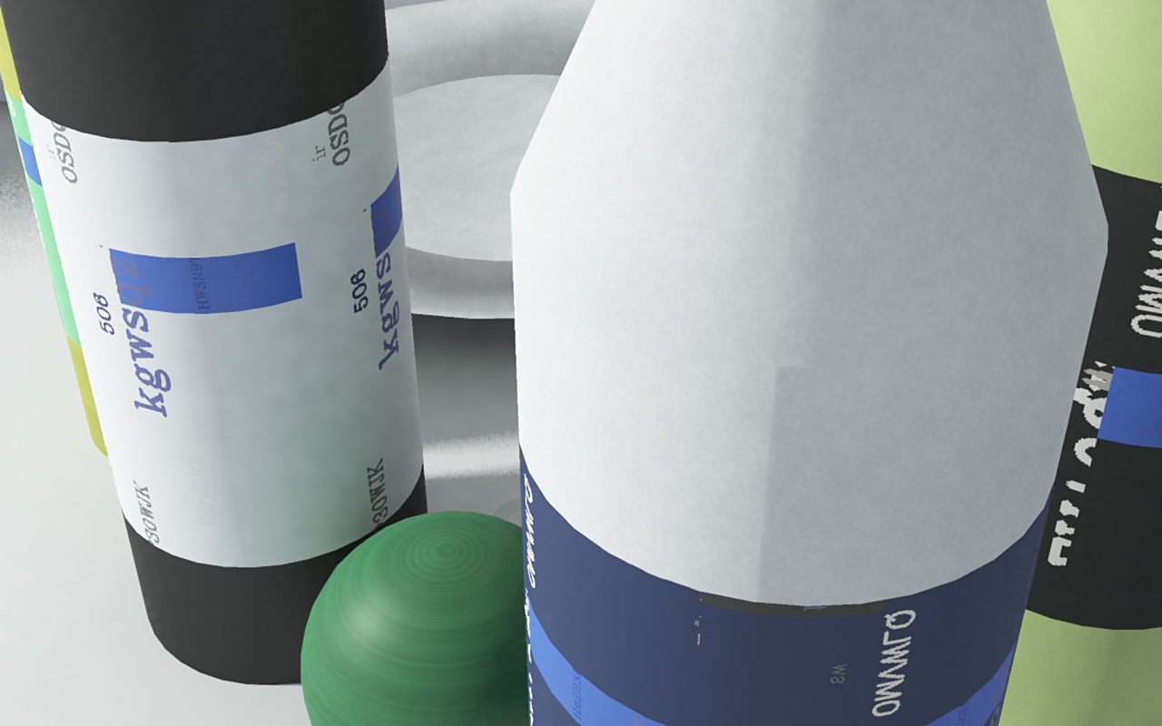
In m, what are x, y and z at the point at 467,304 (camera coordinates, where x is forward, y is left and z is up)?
(0.484, 0.036, 0.019)

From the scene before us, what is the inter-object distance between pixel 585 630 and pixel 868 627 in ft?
0.130

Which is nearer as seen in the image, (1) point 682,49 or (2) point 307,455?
(1) point 682,49

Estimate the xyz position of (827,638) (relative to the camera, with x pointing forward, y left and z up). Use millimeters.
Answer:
(188, -31, -34)

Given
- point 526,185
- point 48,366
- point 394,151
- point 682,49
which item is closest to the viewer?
point 682,49

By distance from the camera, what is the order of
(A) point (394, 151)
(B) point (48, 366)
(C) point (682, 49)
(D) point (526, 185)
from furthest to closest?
(B) point (48, 366) → (A) point (394, 151) → (D) point (526, 185) → (C) point (682, 49)

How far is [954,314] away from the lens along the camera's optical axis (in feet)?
0.540

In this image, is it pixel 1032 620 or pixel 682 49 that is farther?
pixel 1032 620

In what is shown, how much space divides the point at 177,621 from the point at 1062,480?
8.30 inches

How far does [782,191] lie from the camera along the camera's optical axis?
161 millimetres

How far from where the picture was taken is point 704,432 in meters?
0.173

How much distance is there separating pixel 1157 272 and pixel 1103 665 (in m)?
0.104

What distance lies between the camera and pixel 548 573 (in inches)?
8.22

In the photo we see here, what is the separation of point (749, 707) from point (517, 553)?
0.129m

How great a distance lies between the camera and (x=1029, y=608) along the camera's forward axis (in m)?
0.337

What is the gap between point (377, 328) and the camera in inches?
13.17

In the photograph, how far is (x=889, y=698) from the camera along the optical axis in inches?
7.75

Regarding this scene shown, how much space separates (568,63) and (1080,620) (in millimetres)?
206

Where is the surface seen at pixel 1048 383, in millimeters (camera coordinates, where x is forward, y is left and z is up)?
(179, -56, -2)

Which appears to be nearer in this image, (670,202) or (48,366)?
(670,202)

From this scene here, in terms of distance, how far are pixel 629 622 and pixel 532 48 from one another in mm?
498

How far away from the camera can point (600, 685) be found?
209 mm

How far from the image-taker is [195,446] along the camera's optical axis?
33.0 centimetres
